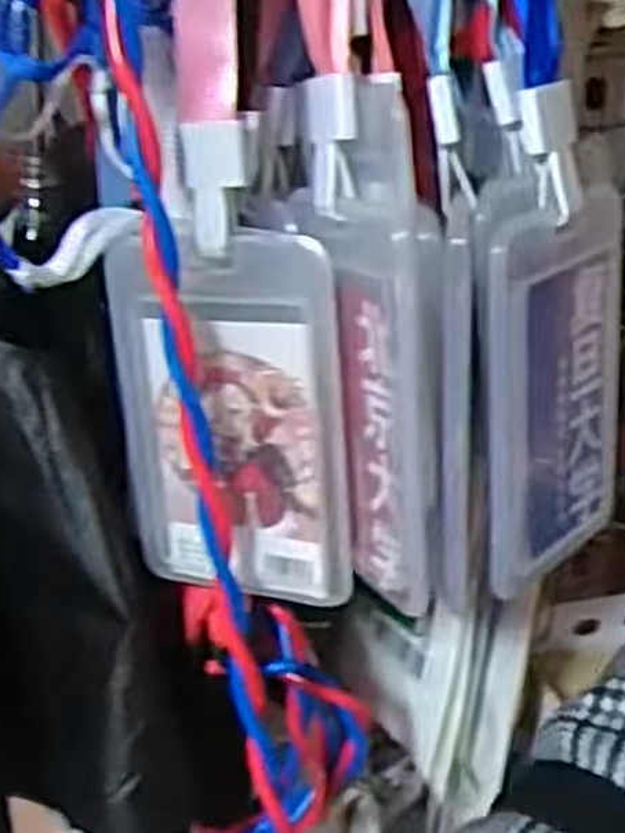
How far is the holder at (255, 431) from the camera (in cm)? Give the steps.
Edge pixels: (241, 228), (272, 598)
Actual size ~ 10.9 cm
Size in the image = sqrt((272 - 241)**2 + (598 - 228)**2) = 371 px
Focal length ~ 1080 px
Depth = focal length * actual size / size in the image = 1080 * 10.9 / 371 = 31.7 cm
